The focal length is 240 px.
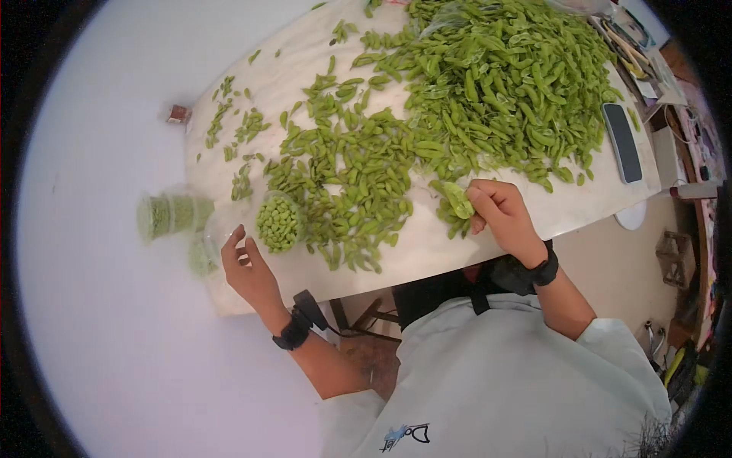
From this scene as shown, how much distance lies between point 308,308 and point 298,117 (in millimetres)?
355

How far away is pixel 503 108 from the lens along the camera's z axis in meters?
0.261

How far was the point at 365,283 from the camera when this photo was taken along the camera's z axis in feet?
1.284

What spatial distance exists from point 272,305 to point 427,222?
26.7 cm

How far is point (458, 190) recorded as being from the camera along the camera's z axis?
247mm

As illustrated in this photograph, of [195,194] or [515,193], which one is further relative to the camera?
[195,194]

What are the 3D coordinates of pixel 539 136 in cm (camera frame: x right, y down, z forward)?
(24.5, -15.5, 26.3)

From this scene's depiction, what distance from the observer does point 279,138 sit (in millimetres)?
416

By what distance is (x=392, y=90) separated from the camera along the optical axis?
0.347m

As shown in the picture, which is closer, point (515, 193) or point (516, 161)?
point (515, 193)

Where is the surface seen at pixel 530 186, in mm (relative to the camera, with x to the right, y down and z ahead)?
(245, -84, 306)

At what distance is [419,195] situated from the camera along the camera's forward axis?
0.364 metres

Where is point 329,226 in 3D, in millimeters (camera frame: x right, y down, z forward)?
(-78, -22, 392)

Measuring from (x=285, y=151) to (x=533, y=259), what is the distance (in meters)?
0.452

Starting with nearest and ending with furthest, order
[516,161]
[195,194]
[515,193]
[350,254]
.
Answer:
[515,193] < [516,161] < [350,254] < [195,194]

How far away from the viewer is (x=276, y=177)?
0.418m

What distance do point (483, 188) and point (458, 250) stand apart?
0.133m

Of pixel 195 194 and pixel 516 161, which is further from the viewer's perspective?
pixel 195 194

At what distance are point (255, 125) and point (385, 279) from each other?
0.431m

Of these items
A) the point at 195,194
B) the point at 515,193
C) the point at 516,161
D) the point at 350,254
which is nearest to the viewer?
the point at 515,193

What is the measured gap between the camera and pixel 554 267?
23.0 centimetres

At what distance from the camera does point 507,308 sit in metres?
0.384

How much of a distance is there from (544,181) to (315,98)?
430 mm
